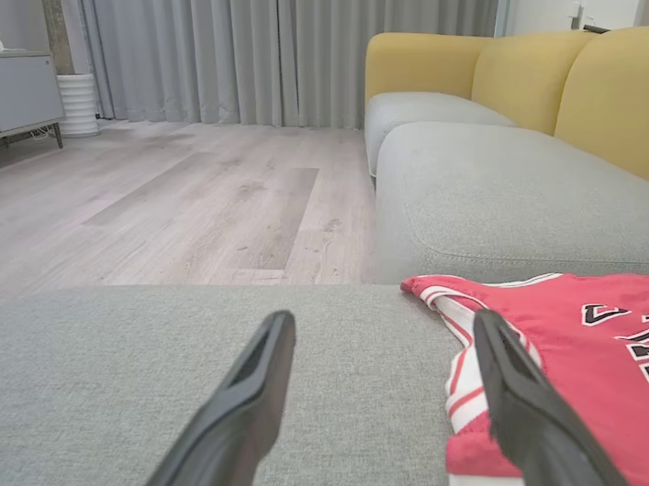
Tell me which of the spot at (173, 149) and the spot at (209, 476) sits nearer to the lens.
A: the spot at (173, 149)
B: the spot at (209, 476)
B
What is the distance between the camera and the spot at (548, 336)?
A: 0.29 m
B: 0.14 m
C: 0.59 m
A
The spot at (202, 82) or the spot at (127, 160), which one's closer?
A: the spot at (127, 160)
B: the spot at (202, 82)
A
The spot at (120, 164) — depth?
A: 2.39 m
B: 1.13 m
A
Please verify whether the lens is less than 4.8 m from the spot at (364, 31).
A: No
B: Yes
B
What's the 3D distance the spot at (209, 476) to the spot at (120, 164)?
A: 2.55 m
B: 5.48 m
A
